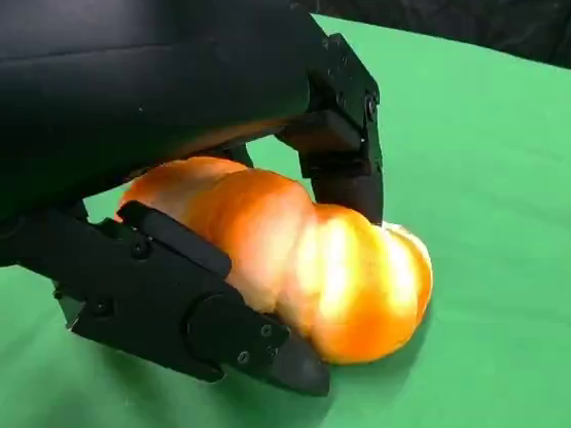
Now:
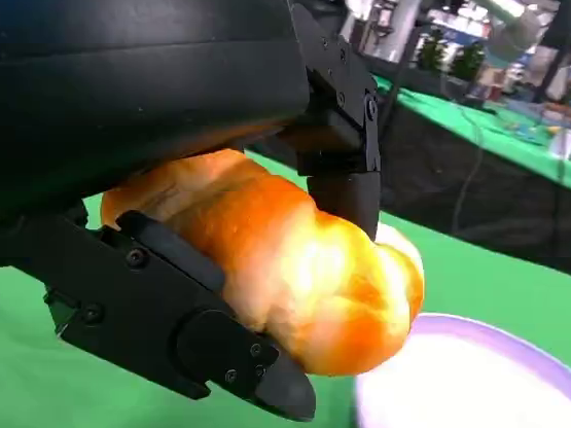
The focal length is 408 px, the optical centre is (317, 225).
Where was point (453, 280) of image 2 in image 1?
out of view
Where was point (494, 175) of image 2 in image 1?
out of view
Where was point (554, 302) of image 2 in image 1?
out of view
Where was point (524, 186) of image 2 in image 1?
out of view
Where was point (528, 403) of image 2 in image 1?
out of view
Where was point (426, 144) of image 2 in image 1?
out of view
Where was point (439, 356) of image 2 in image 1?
out of view
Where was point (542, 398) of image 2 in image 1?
out of view
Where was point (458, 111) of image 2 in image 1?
out of view
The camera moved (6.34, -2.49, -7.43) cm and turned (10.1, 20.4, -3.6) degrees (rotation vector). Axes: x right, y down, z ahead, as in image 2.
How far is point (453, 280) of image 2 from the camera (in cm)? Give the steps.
Match in image 1: out of view, so can't triangulate
Estimated depth ≈ 43.0 cm
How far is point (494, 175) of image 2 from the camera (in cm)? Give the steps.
Match in image 1: out of view, so can't triangulate
Estimated depth ≈ 92.6 cm
